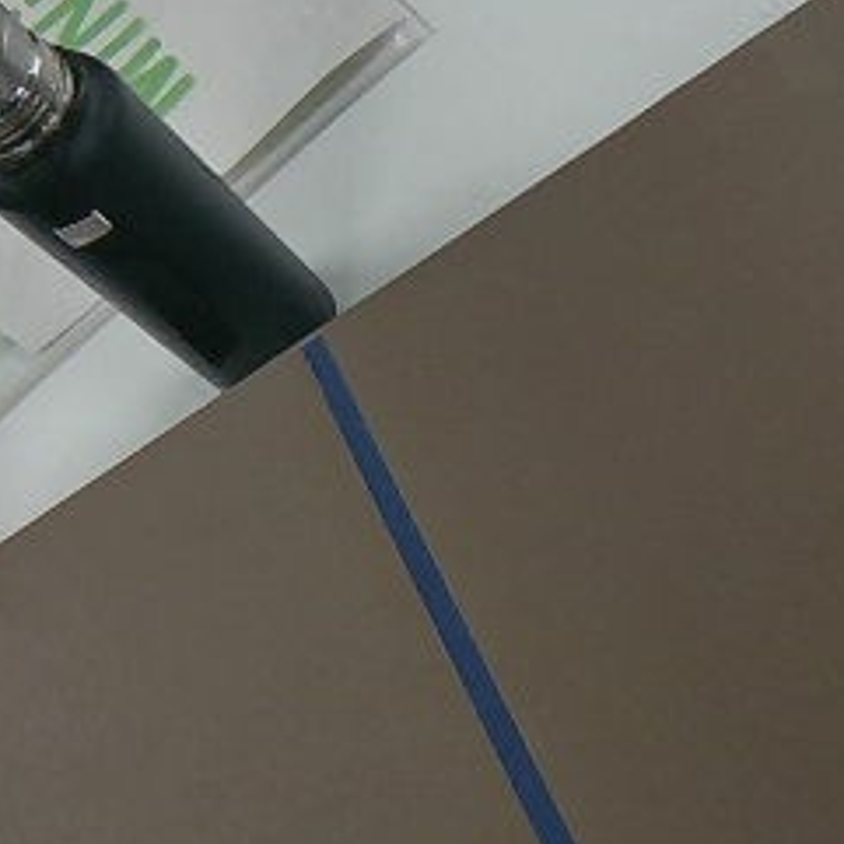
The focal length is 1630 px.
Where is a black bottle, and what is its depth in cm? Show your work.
Position in the image: (61, 148)
Edge pixels: (46, 249), (168, 127)
Size in the image = √((168 - 46)² + (249 - 127)²) = 173 px
True size ≈ 6.7 cm
Depth = focal length · true size / size in the image = 1630 · 6.7 / 173 = 63.1 cm
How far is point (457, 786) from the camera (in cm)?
54.1
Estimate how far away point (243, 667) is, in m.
0.586
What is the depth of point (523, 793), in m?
0.533
